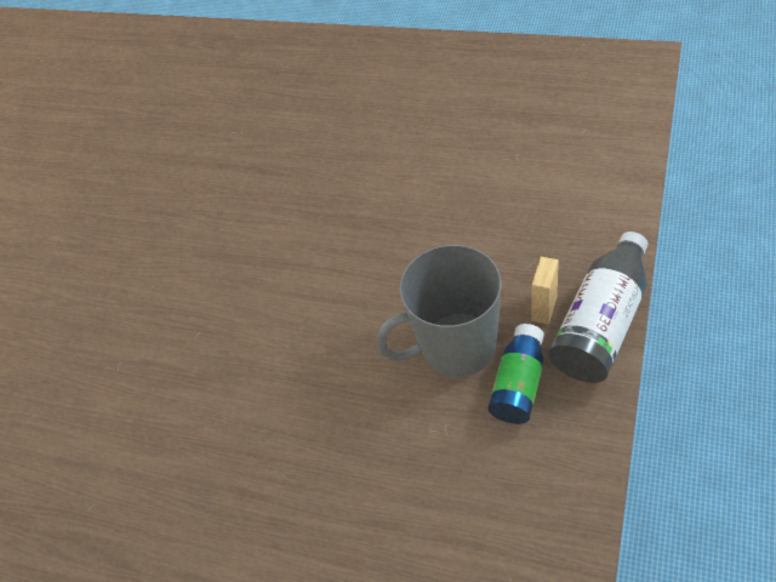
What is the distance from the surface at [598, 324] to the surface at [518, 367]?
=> roughly 0.090 meters
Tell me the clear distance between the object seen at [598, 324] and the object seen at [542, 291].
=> roughly 0.020 meters
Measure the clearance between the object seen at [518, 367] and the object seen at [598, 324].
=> roughly 0.006 meters
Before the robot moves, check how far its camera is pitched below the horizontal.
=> roughly 53 degrees
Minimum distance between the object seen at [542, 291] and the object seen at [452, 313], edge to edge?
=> roughly 0.038 meters
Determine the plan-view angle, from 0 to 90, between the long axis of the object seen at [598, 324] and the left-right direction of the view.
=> roughly 61 degrees
